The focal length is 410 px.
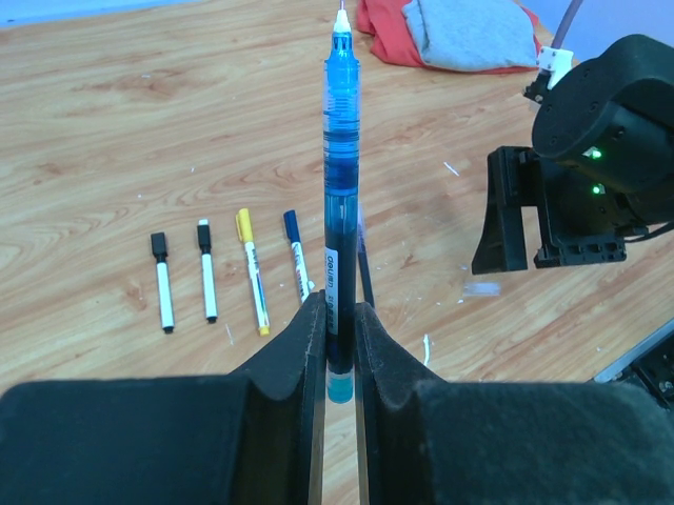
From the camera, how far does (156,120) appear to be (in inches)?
19.34

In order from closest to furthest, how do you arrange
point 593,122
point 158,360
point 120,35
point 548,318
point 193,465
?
point 193,465 < point 593,122 < point 158,360 < point 548,318 < point 120,35

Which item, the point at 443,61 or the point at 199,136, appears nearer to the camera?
the point at 199,136

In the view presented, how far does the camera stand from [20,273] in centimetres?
38.2

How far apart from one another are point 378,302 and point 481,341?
11.7 centimetres

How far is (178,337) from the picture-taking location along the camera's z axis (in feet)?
1.25

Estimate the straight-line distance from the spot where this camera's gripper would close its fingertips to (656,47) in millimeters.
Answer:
202

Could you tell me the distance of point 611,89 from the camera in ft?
0.65

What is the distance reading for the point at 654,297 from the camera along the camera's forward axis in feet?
1.64

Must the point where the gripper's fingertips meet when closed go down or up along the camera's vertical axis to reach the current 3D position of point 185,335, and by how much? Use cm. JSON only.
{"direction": "down", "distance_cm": 5.5}

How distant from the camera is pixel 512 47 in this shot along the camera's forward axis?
63.7 cm

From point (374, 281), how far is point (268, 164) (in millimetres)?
189

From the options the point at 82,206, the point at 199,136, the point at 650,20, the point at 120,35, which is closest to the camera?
the point at 82,206

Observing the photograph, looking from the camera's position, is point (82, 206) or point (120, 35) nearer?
point (82, 206)

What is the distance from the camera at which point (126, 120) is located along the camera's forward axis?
48.3 centimetres

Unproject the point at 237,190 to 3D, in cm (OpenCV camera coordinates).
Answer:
(-12.0, -7.4, 46.5)

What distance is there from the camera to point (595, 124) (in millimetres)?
203

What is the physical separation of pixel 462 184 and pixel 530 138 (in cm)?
15.6

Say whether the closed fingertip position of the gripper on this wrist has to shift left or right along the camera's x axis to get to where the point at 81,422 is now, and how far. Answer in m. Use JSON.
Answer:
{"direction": "left", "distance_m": 0.020}

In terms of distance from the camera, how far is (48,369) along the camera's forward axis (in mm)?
349

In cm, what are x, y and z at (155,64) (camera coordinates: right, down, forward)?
(-24.6, -25.1, 53.2)

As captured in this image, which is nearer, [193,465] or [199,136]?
[193,465]

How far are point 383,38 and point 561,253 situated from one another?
443mm

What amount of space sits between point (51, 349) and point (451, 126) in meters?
0.53

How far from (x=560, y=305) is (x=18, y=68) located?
702 mm

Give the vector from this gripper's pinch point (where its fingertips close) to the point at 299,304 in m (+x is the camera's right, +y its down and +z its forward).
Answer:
(-0.044, 0.030, 0.267)

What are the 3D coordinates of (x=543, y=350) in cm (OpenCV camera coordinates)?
(21.6, 10.2, 44.0)
